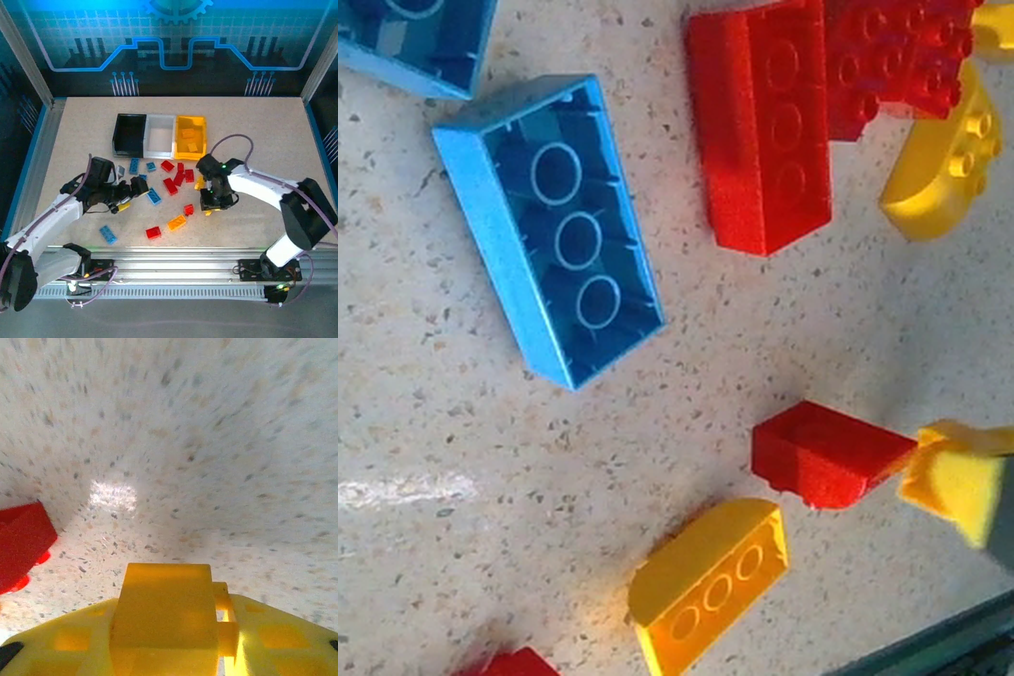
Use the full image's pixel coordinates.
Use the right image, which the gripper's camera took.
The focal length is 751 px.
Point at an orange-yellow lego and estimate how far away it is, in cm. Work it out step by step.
Position in the image: (710, 588)
Endpoints: (637, 643), (778, 502)
Size in the image = sqrt((778 - 637)^2 + (643 - 502)^2) = 199 px
Real size ≈ 6.5 cm
Distance from the camera = focal length * real size / size in the image = 751 * 6.5 / 199 = 24.5 cm
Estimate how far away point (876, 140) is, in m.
0.270
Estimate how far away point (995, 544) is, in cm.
26.7
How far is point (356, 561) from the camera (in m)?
0.177
